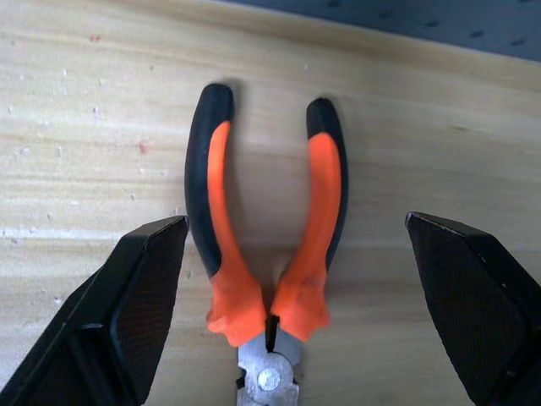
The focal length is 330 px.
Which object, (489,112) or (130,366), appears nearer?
(130,366)

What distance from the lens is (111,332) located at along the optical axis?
58 millimetres

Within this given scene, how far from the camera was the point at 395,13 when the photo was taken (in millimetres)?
156

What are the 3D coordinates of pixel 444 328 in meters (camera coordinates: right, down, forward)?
(0.044, 0.032, 0.082)

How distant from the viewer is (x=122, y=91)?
12.8cm

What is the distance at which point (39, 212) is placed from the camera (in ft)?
0.38

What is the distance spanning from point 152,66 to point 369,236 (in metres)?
0.11

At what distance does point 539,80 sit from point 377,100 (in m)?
0.10

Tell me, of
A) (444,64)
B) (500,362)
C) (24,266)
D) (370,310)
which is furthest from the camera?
(444,64)

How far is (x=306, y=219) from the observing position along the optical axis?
138 millimetres

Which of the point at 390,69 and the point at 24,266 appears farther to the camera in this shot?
the point at 390,69

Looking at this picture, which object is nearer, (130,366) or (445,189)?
(130,366)

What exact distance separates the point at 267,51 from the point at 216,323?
0.370ft

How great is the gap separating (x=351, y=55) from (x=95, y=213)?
129 mm

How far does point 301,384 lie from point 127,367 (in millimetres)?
87

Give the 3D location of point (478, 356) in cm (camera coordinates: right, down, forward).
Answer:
(4.5, 3.2, 6.9)

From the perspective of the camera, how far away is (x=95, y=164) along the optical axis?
12.2cm

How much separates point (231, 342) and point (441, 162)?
12.5cm

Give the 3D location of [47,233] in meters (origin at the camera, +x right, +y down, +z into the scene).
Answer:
(-0.077, 0.011, 0.116)

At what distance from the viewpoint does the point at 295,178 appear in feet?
0.46

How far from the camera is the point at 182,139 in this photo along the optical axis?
0.13 metres

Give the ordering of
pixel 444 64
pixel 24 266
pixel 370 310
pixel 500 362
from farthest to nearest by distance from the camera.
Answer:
pixel 444 64 > pixel 370 310 > pixel 24 266 > pixel 500 362

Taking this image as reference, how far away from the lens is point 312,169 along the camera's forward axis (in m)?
0.14
